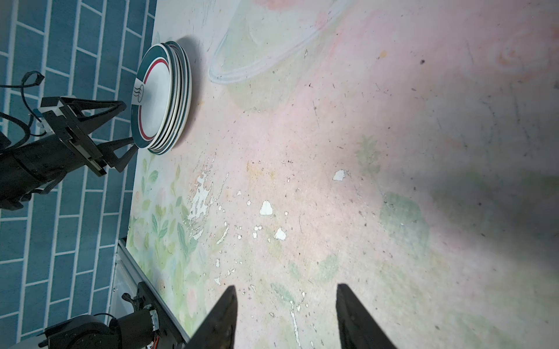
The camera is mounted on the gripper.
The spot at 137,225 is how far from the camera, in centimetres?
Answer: I'd say 51.0cm.
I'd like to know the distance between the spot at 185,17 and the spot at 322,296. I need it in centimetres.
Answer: Straight line: 52.9cm.
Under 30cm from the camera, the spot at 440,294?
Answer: Yes.
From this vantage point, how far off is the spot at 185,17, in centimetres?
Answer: It's 40.4cm away.
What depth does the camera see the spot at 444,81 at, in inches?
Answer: The camera is 5.8in from the spot at 444,81.
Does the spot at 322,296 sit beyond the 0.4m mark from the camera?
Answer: No.
